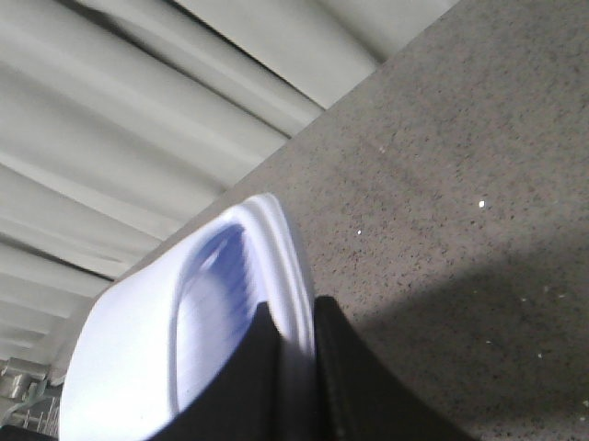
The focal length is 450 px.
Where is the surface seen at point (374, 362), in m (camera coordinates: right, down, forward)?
(0.014, 0.028, 0.083)

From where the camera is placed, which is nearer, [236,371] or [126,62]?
[236,371]

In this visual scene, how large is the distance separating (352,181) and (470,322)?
219 millimetres

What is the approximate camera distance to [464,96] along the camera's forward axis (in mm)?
427

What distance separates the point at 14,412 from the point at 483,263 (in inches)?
46.73

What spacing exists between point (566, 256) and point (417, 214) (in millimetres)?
133

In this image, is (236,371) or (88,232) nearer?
(236,371)

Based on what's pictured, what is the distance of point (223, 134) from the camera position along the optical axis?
0.659m

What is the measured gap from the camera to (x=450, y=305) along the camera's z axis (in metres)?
0.341

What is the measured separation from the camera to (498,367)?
295mm

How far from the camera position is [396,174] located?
451mm

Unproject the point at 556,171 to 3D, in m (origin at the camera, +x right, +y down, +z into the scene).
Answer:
(0.184, -0.028, 0.324)

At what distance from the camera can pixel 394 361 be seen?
1.173 feet

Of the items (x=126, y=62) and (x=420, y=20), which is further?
(x=126, y=62)

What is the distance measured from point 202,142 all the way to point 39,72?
23.5 centimetres

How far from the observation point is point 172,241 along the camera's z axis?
2.744 ft

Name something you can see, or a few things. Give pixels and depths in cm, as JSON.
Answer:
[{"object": "slipper", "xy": [184, 340], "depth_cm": 16.8}]

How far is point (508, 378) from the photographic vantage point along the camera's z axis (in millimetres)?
287
